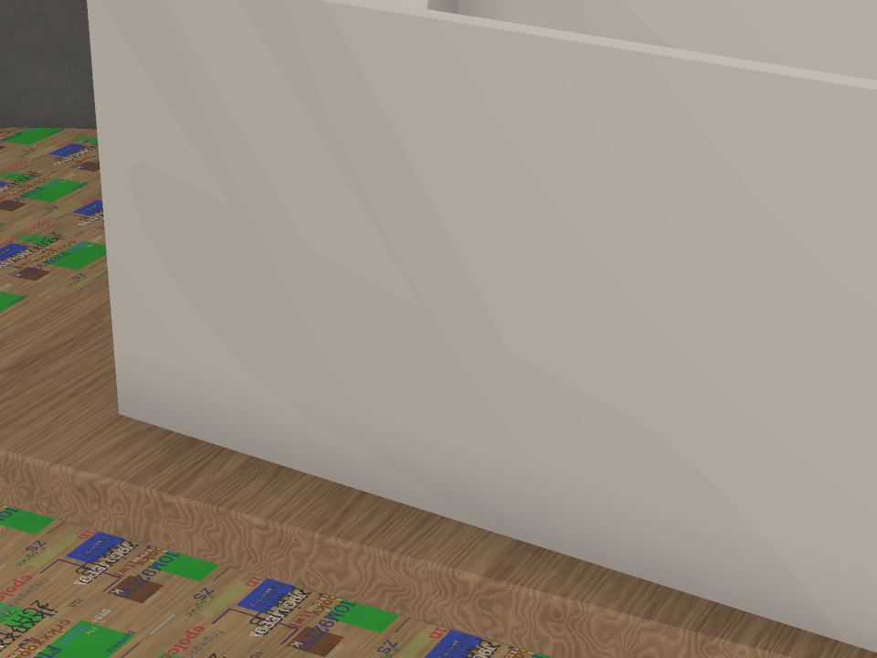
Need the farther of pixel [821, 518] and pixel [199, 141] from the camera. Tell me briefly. Pixel [199, 141], it's more distant.
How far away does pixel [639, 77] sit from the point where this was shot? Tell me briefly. That's 70.3 cm.
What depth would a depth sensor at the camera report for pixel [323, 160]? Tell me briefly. It's about 79.9 cm away.
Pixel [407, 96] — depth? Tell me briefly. The camera is 76.4 cm from pixel [407, 96].
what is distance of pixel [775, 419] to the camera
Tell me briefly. Maybe 72.2 cm.
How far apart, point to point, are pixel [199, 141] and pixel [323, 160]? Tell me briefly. approx 6.7 cm
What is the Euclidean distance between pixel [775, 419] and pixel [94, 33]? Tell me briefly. I'd say 34.8 cm.
